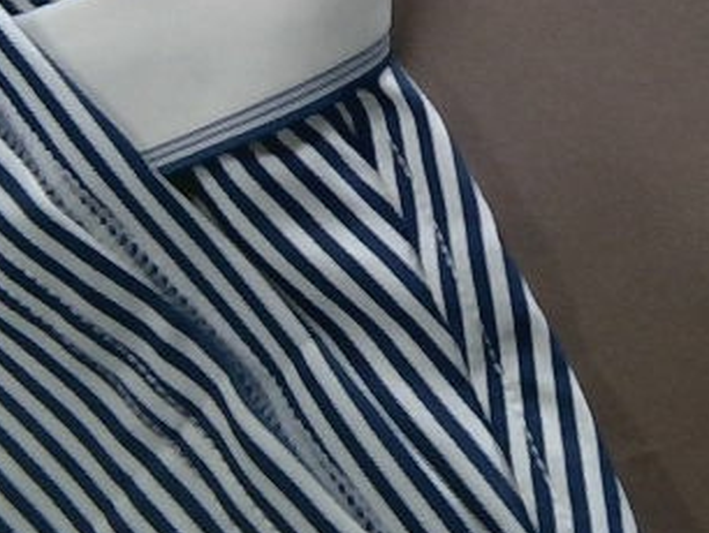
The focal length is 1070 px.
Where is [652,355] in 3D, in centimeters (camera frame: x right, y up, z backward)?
(5.4, -1.6, -19.2)

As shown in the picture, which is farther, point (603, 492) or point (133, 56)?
point (133, 56)

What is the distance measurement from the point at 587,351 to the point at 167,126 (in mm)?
90

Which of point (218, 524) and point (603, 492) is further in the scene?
point (218, 524)

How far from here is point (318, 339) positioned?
0.203 m

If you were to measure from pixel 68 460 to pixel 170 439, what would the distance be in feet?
0.069

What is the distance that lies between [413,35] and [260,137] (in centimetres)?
3.6

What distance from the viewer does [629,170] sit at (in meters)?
0.194

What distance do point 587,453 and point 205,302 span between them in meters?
0.077

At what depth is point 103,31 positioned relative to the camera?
21.1cm

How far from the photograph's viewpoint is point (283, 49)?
199 millimetres

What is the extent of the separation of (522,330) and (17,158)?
10.4 cm

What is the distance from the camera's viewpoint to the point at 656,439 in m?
0.191

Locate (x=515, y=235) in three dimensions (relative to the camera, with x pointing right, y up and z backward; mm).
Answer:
(30, 6, -199)

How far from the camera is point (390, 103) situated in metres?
0.203

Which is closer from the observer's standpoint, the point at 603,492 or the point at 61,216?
the point at 603,492

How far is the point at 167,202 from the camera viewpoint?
0.681 feet

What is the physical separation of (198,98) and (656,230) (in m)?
0.089

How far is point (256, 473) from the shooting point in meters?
0.202

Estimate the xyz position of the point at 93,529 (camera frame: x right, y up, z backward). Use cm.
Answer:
(-4.9, -5.0, -21.3)

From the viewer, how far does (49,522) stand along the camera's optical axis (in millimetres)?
216
